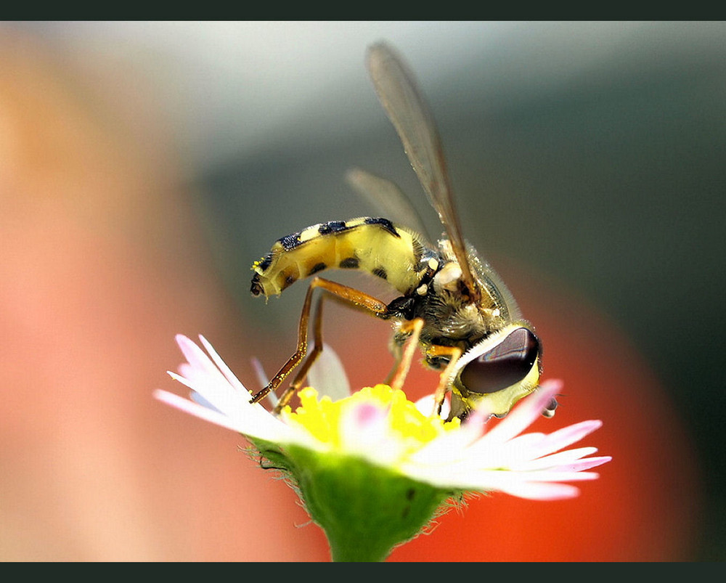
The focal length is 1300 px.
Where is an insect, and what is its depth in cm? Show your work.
Position in the image: (417, 272)
Endpoints: (367, 51), (495, 414)
Size in pixels = √((495 - 367)² + (414 - 51)²) = 385 px
True size ≈ 1.2 cm
Depth = focal length × true size / size in pixels = 1300 × 1.2 / 385 = 4.1 cm
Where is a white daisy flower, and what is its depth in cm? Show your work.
Position in the image: (386, 448)
Endpoints: (154, 393), (597, 477)
Size in pixels = √((597 - 154)² + (477 - 393)²) = 451 px
True size ≈ 1.2 cm
Depth = focal length × true size / size in pixels = 1300 × 1.2 / 451 = 3.5 cm
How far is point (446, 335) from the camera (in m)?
0.04
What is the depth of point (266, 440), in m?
0.04
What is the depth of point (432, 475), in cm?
3.5
